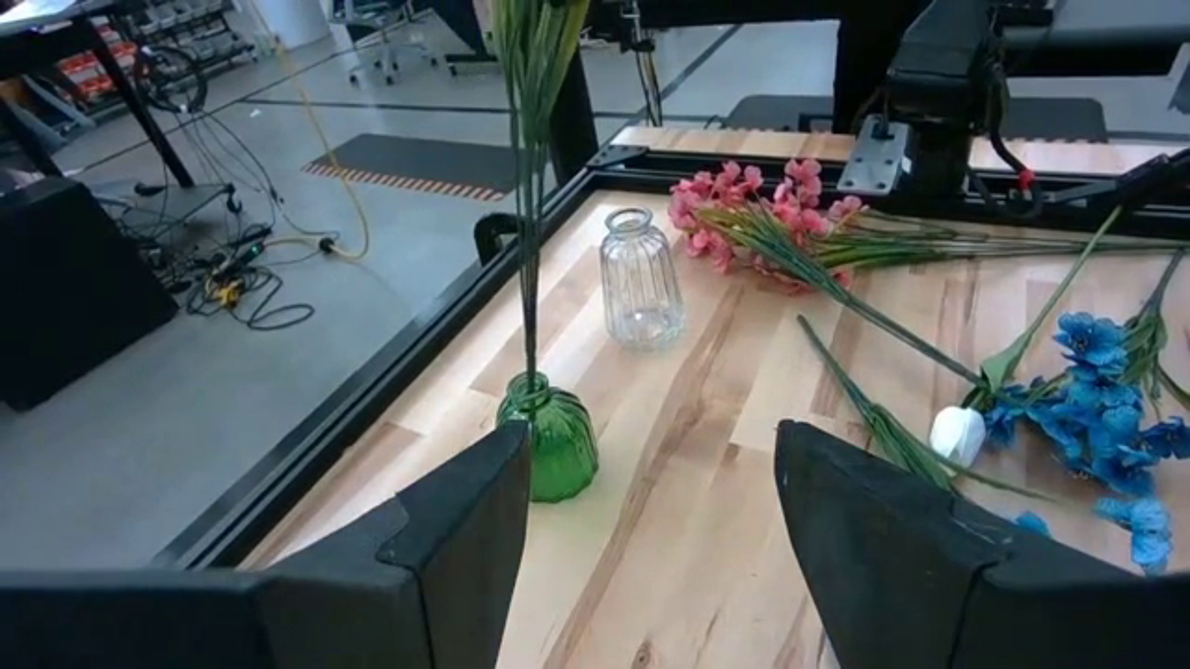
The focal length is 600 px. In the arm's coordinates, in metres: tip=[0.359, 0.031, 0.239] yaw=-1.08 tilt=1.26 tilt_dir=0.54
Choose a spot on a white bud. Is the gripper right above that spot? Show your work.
White bud: at (956, 433)
Going straight down, the gripper lands: below the picture
Offset right in the picture ~ 0.175 m
Offset up in the picture ~ 0.172 m
Picture right, in the arm's axes = (cos(yaw), sin(yaw)) = (cos(-1.08), sin(-1.08)) = (0.471, -0.882)
Picture up, in the arm's axes = (-sin(yaw), cos(yaw)) = (0.882, 0.471)
Move = offset right * picture right + offset up * picture up = 0.175 * (0.471, -0.882) + 0.172 * (0.882, 0.471) = (0.234, -0.073) m
New position = tip + move = (0.359, 0.031) + (0.234, -0.073) = (0.593, -0.042) m
Length of the move = sqrt(0.234**2 + (-0.073)**2) = 0.245 m
Lined up (within 0.02 m)? 0.245 >= 0.02, so no
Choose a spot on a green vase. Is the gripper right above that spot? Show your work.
Green vase: at (543, 406)
Going straight down, the gripper lands: below the picture
Offset right in the picture ~ -0.071 m
Offset up in the picture ~ 0.200 m
Picture right, in the arm's axes = (cos(yaw), sin(yaw)) = (cos(-1.08), sin(-1.08)) = (0.471, -0.882)
Picture up, in the arm's axes = (-sin(yaw), cos(yaw)) = (0.882, 0.471)
Move = offset right * picture right + offset up * picture up = -0.071 * (0.471, -0.882) + 0.200 * (0.882, 0.471) = (0.143, 0.157) m
New position = tip + move = (0.359, 0.031) + (0.143, 0.157) = (0.502, 0.188) m
Length of the move = sqrt(0.143**2 + 0.157**2) = 0.212 m
Lined up (within 0.02 m)? 0.212 >= 0.02, so no
